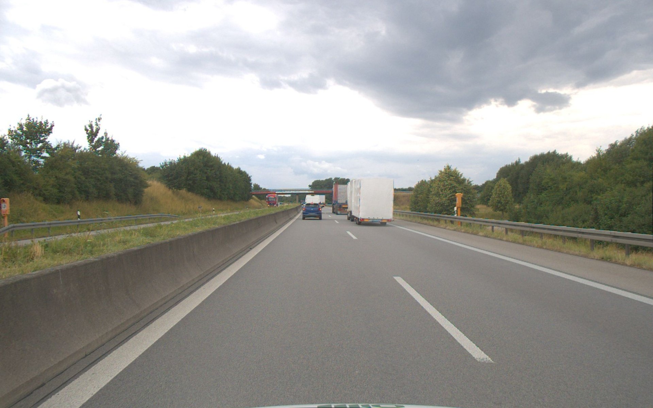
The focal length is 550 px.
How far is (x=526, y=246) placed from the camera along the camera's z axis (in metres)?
20.1

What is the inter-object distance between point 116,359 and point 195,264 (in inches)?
216

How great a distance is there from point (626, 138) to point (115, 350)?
70.9 m

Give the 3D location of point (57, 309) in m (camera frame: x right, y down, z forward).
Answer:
(-2.58, 0.98, 5.17)

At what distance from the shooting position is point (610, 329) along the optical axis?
269 inches

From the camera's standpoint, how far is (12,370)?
165 inches

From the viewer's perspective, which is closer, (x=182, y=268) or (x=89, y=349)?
(x=89, y=349)

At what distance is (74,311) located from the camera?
5538 mm

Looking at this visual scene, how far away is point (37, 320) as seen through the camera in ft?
15.8

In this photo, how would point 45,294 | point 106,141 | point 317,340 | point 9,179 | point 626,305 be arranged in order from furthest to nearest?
point 106,141 > point 9,179 > point 626,305 > point 317,340 > point 45,294

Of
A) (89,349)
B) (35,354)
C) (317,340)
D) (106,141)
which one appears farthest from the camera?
(106,141)

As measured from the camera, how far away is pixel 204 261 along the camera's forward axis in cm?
1146

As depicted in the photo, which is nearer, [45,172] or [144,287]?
[144,287]

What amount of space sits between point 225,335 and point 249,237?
13365mm

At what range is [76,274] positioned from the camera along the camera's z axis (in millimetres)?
5675

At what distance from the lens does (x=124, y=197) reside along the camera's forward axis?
61.8 m

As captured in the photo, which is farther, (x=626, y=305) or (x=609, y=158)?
(x=609, y=158)

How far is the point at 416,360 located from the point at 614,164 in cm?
6590

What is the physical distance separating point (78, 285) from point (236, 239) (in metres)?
11.0

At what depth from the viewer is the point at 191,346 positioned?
5.82m

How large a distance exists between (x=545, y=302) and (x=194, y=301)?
17.9 feet

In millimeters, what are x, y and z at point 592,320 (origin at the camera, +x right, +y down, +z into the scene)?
(3489, 1527, 7354)

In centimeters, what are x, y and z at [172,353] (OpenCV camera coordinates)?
(-162, 148, 560)
